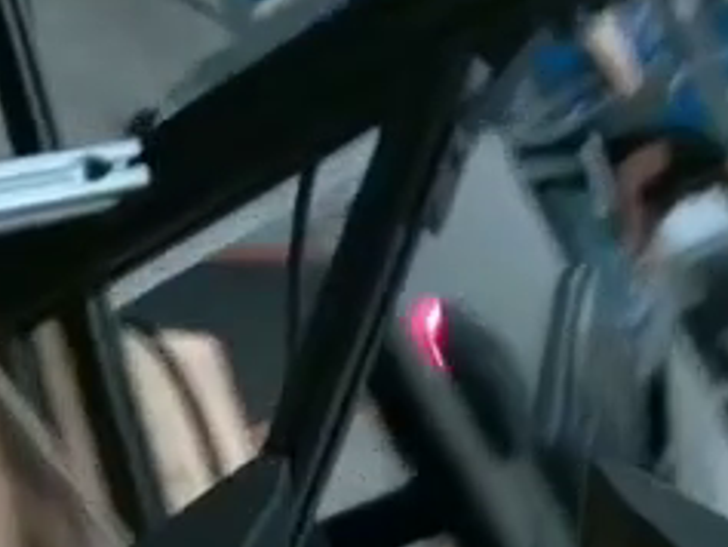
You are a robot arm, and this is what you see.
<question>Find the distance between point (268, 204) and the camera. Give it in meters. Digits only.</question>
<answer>0.372</answer>
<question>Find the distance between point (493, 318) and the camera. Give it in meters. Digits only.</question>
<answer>0.825</answer>
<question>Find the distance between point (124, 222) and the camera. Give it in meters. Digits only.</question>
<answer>0.382</answer>
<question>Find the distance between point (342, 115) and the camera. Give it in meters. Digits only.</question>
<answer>0.347</answer>
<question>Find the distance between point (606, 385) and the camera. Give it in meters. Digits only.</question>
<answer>0.955</answer>
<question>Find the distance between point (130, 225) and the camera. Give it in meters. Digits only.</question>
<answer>0.380</answer>
